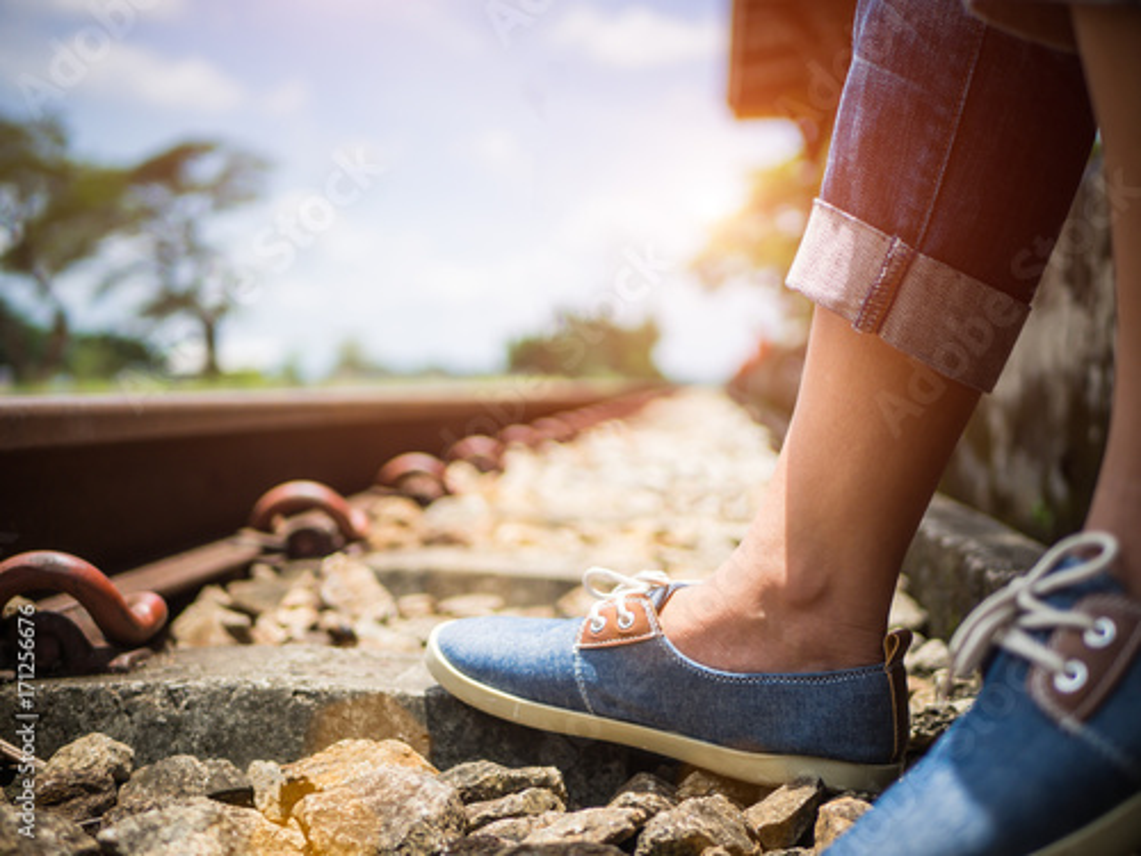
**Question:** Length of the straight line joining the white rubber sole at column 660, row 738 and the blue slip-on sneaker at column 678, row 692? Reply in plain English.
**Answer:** Straight-line distance, the white rubber sole at column 660, row 738 to the blue slip-on sneaker at column 678, row 692: 2.9 cm.

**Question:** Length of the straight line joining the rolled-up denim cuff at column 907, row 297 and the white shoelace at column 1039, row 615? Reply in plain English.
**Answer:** Straight-line distance, the rolled-up denim cuff at column 907, row 297 to the white shoelace at column 1039, row 615: 16.8 cm.

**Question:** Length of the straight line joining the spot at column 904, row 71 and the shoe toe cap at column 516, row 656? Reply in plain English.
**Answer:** Straight-line distance, the spot at column 904, row 71 to the shoe toe cap at column 516, row 656: 36.1 cm.

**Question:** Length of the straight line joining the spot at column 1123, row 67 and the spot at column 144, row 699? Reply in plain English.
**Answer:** Straight-line distance, the spot at column 1123, row 67 to the spot at column 144, row 699: 57.0 cm.

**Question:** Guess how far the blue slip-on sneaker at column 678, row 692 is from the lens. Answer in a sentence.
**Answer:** The photo places the blue slip-on sneaker at column 678, row 692 at a depth of 55.9 cm.

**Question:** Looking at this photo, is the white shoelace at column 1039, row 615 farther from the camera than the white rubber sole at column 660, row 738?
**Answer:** No

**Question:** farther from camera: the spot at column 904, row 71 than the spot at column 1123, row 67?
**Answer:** Yes

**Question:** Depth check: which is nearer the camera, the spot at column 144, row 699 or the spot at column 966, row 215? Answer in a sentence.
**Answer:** Of the spot at column 144, row 699 and the spot at column 966, row 215, the camera is closer to the spot at column 966, row 215.

